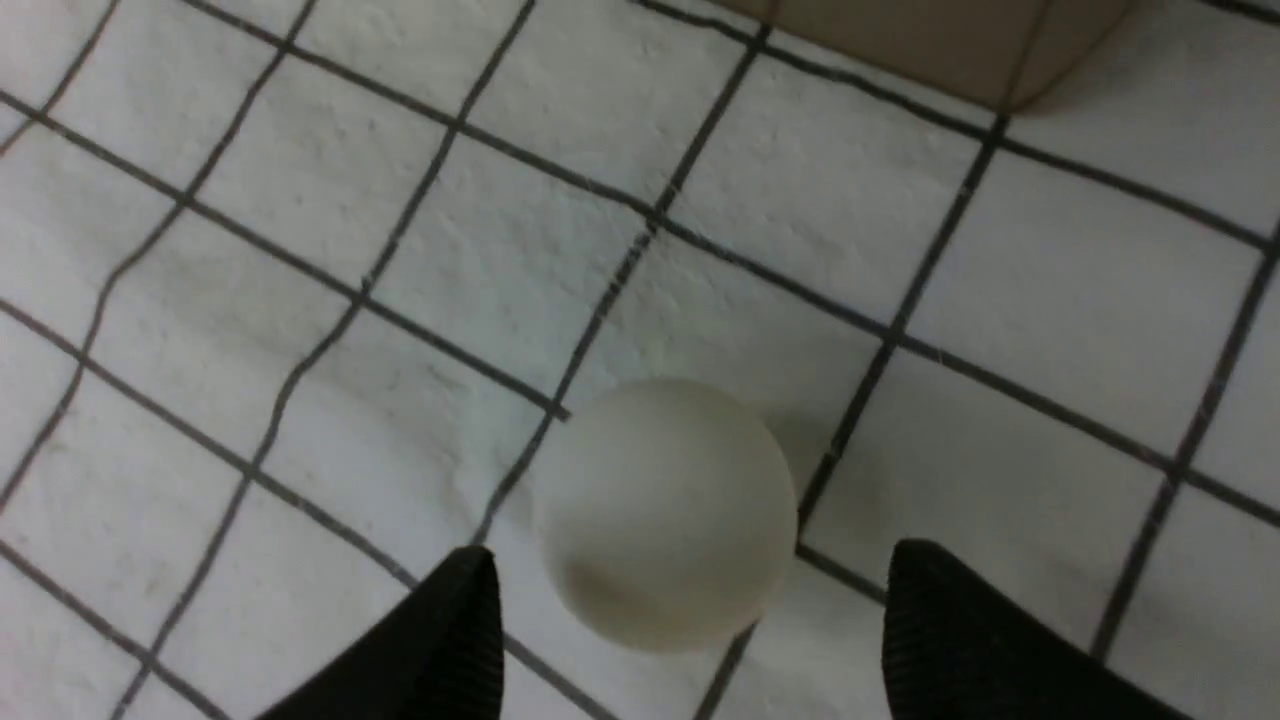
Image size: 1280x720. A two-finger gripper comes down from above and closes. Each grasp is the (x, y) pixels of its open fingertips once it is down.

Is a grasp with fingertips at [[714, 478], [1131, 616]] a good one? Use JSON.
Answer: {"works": false, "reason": "finger_hits_object"}

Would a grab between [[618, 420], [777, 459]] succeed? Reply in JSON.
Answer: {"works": false, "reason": "too_narrow"}

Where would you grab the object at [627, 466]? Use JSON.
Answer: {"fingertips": [[587, 690], [762, 350]]}

